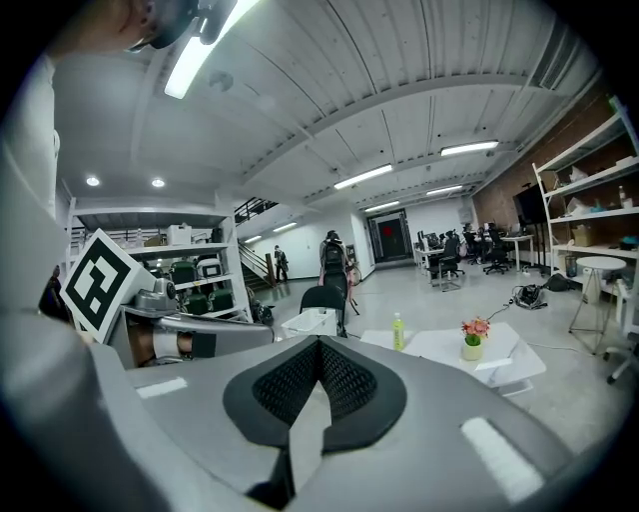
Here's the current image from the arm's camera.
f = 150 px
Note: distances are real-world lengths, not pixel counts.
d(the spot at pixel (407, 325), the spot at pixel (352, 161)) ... 3.06 m.
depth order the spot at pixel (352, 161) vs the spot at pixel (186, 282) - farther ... The spot at pixel (352, 161).
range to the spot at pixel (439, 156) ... 2.36 m.
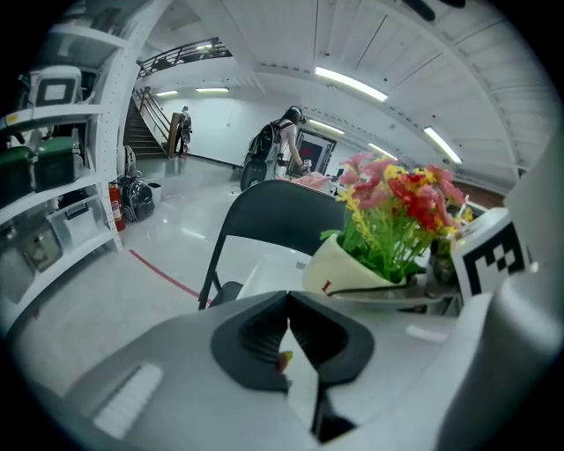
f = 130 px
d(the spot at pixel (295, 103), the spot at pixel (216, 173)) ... 2.94 m.
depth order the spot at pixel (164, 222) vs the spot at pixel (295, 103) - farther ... The spot at pixel (295, 103).
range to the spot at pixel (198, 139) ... 3.46 m.
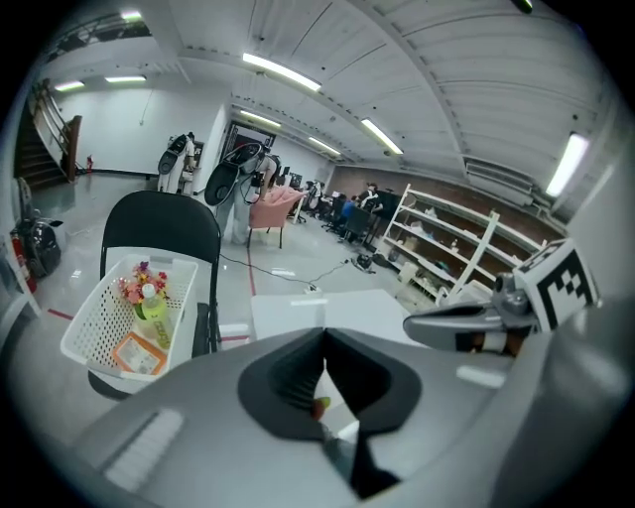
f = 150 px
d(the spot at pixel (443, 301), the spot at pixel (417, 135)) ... 3.09 m.
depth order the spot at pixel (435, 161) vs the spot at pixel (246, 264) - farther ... The spot at pixel (435, 161).
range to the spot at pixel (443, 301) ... 1.58 m.
